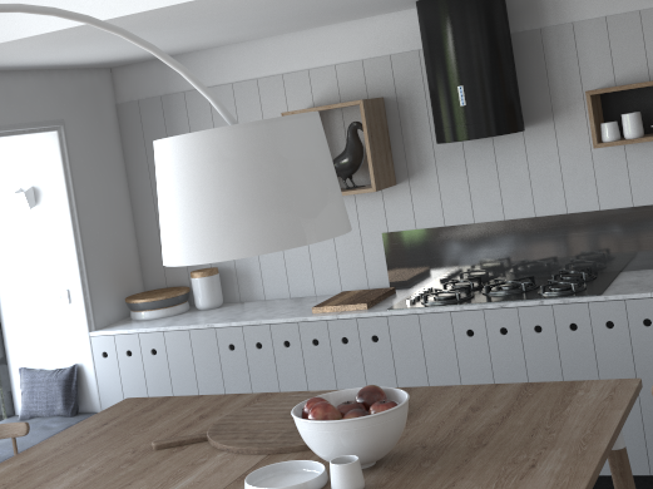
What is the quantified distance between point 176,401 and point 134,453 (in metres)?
0.59

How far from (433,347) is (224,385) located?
112cm

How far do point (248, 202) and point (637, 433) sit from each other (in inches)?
117

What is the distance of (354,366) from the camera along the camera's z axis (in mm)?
5280

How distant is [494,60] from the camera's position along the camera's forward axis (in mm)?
5004

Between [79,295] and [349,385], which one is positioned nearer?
[349,385]

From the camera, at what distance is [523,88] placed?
532 cm

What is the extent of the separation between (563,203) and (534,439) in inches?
99.3

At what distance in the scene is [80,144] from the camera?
19.4ft

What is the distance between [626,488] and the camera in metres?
3.39

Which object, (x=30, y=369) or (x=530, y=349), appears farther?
(x=30, y=369)

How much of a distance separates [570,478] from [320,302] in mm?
3107

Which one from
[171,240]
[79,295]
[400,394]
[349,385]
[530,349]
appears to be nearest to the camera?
[171,240]

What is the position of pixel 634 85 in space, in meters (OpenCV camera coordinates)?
(1.35, -0.70, 4.89)

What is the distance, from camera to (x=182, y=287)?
20.3 ft

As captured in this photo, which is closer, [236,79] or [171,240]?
[171,240]

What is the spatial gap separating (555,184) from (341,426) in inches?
111

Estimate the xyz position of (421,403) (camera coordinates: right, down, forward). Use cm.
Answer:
(30, 49, 351)

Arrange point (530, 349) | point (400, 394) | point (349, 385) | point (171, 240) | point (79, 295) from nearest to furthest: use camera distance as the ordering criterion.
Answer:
1. point (171, 240)
2. point (400, 394)
3. point (530, 349)
4. point (349, 385)
5. point (79, 295)

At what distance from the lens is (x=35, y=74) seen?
5608 millimetres

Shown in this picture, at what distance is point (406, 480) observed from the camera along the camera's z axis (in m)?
2.81

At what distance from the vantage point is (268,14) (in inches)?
184

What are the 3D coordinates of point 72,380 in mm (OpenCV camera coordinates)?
(-1345, 717, 5896)
